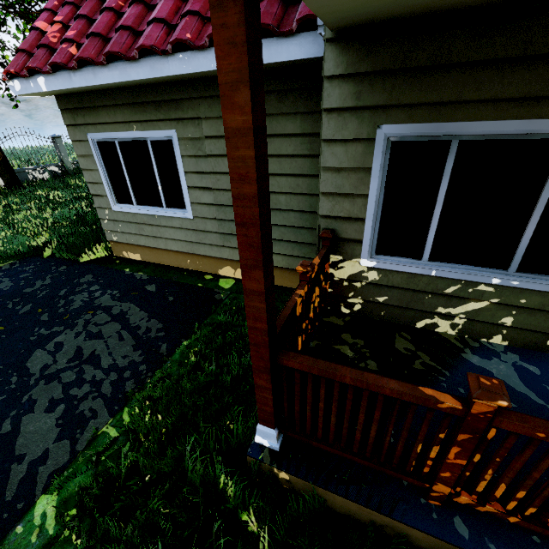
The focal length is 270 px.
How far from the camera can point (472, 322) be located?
295 cm

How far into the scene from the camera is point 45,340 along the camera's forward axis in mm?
3846

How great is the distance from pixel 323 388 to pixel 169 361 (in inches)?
94.5

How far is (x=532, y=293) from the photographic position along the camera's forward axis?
2.60 metres

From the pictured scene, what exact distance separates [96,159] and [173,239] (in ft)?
6.56

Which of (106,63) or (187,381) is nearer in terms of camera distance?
(187,381)

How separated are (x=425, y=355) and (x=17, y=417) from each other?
4297 millimetres

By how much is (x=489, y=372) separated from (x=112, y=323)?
185 inches

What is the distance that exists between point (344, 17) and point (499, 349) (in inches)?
131

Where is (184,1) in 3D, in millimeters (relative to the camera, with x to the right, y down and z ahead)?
(-1135, -3427, 3443)

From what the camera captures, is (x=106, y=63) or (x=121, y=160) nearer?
(x=106, y=63)

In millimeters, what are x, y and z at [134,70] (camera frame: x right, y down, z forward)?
(-1791, -2602, 3506)

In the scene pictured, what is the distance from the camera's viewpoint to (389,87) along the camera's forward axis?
89.8 inches

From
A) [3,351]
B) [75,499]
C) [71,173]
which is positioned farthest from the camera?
[71,173]

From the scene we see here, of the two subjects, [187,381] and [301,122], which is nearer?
[187,381]

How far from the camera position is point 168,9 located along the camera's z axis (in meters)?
3.34

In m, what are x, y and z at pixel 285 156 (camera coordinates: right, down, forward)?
(0.15, -1.62, 3.77)

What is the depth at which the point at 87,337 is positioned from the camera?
3.86 metres

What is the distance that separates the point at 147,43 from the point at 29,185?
1435 centimetres

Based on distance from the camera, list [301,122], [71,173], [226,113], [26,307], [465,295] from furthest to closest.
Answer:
[71,173] → [26,307] → [301,122] → [465,295] → [226,113]

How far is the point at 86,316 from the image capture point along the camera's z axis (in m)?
4.29

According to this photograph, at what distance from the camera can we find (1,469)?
2.45m

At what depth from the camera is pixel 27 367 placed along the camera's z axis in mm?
3439
